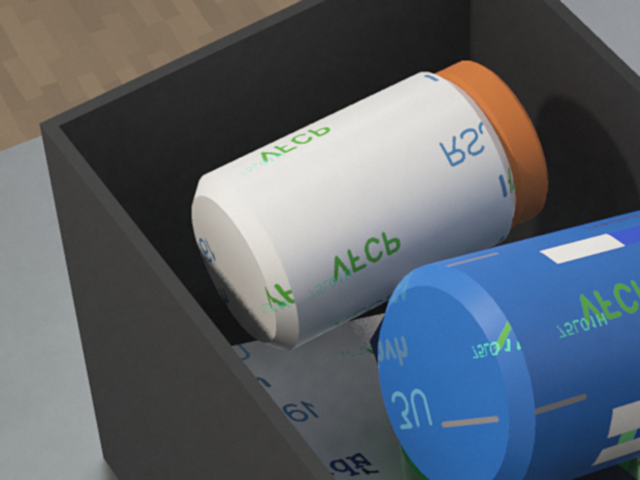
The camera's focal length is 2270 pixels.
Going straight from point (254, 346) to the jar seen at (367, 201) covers 6.4 inches.
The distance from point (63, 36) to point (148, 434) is 57.6 inches.
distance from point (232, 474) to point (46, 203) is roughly 12.6 inches
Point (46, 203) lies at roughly 44.1 inches from the camera.
